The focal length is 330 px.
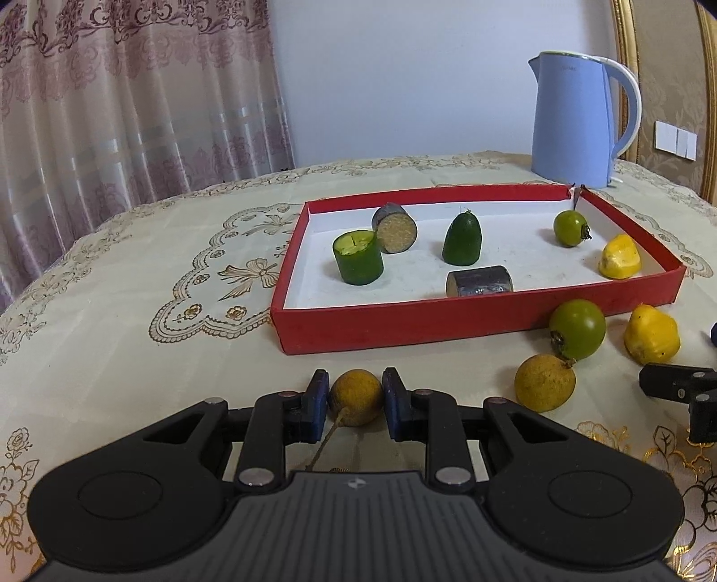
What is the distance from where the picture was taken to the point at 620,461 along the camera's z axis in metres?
0.052

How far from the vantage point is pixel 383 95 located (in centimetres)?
105.7

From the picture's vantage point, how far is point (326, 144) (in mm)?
1232

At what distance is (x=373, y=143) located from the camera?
3.871 feet

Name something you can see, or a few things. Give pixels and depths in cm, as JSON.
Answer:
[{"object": "green tomato", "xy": [570, 228], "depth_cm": 25.5}, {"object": "red tray", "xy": [403, 319], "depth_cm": 17.8}, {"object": "small brown longan", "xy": [356, 395], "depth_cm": 13.3}, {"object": "embroidered cloth", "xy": [135, 323], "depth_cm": 24.3}]

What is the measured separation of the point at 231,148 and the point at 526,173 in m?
1.000

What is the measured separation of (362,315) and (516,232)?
208mm

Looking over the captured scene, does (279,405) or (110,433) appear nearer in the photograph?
(279,405)

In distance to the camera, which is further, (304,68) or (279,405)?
(304,68)

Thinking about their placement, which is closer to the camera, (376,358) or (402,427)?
(402,427)

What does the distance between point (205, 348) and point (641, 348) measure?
28.1 centimetres

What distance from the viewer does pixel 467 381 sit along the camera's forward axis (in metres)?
0.164

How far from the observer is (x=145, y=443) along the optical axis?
0.210ft

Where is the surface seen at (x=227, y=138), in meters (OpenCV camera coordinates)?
(-0.461, -0.571, 1.046)

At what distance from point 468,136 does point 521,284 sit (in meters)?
1.050

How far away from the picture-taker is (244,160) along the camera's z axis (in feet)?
3.727

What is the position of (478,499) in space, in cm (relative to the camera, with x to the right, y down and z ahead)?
(2.4, 4.0, 5.4)

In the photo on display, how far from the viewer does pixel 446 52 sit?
89.3cm
